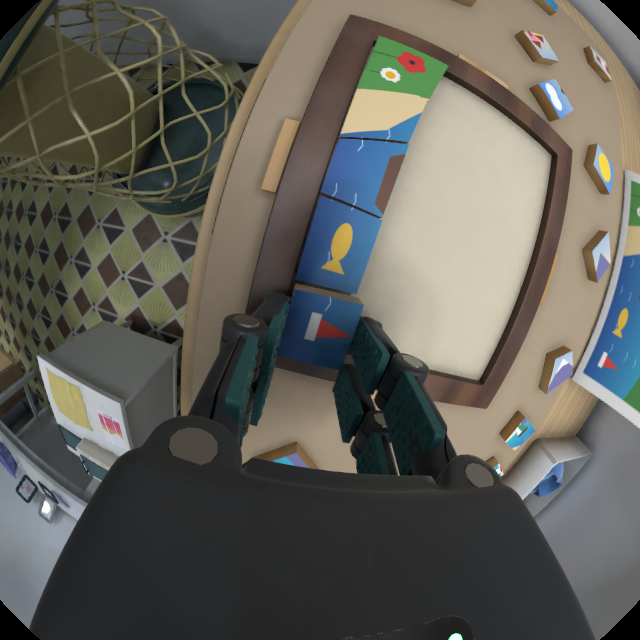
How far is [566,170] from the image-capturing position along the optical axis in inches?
4.82

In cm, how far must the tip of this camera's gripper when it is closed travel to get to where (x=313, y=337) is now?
1.5

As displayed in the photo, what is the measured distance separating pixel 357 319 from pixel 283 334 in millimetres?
40

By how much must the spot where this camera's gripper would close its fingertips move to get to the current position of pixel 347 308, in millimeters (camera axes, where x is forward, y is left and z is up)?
(5, -17, 27)

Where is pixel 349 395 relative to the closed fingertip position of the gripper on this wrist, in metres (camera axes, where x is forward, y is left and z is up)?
(-0.008, -0.017, -0.015)

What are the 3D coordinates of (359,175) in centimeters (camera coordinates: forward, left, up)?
(12.6, -2.2, 8.0)

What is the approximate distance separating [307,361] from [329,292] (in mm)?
40

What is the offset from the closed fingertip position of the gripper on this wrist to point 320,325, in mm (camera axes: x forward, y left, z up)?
(7, -3, 19)

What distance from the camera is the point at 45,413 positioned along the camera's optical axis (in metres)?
1.183

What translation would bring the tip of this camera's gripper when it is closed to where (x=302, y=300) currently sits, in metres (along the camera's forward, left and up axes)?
(0.002, 0.006, 0.031)

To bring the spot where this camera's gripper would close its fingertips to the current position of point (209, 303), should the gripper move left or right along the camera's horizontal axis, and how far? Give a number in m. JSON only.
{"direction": "left", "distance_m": 0.074}

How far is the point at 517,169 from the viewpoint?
5.30 inches

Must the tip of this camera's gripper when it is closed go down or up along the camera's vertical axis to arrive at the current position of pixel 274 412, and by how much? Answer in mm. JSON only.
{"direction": "down", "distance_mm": 55}

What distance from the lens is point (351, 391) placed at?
4.75 inches

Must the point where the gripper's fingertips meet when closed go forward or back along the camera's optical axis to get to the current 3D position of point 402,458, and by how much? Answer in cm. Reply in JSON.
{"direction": "back", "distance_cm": 6.2}

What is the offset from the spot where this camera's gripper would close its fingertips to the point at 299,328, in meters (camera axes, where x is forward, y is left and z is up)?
(0.007, 0.008, 0.017)

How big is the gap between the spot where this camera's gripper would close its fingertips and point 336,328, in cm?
2.2

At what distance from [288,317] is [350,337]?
0.035m

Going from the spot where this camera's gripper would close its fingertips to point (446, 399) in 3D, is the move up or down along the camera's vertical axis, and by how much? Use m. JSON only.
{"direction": "down", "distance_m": 0.044}

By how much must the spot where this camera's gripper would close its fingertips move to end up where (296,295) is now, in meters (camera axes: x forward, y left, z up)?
(0.001, 0.009, 0.034)
